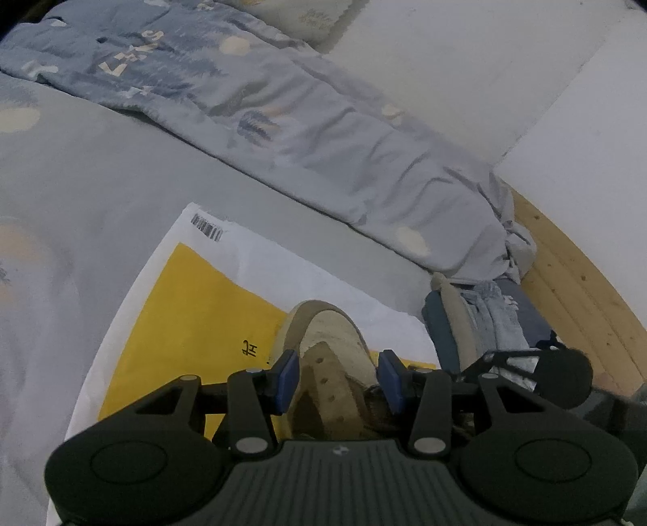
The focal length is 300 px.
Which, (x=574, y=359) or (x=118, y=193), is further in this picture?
(x=118, y=193)

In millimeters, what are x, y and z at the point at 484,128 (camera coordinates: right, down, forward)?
(702, -766, 1239)

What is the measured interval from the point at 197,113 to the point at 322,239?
0.328 meters

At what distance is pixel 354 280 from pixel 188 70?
0.567 meters

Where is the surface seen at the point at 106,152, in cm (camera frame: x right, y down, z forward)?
(-26.8, -15.0, 24.5)

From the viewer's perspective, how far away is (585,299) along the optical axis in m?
0.817

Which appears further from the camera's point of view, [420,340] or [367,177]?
[367,177]

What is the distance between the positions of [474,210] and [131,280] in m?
0.914

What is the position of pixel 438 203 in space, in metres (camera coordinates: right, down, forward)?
(0.273, -0.229, 0.815)

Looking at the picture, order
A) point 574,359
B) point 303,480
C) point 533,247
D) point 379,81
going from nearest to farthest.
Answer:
1. point 303,480
2. point 574,359
3. point 533,247
4. point 379,81

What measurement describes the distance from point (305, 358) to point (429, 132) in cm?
116.0

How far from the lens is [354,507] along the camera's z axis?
0.043m

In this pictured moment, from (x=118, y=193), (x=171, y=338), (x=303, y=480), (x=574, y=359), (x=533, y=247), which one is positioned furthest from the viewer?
(x=533, y=247)

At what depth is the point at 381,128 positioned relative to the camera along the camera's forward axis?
779 mm

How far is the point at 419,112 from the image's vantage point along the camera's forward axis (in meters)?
1.143

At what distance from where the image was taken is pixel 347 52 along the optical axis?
0.928 m

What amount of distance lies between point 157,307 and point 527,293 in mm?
1181

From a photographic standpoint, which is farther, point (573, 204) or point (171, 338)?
point (573, 204)

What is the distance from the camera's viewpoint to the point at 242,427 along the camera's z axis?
0.066 m

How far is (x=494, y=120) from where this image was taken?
3.982 ft

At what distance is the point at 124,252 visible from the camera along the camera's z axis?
19.7cm

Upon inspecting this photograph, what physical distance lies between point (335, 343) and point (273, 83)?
2.086 ft

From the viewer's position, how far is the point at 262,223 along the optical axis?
1.233 ft
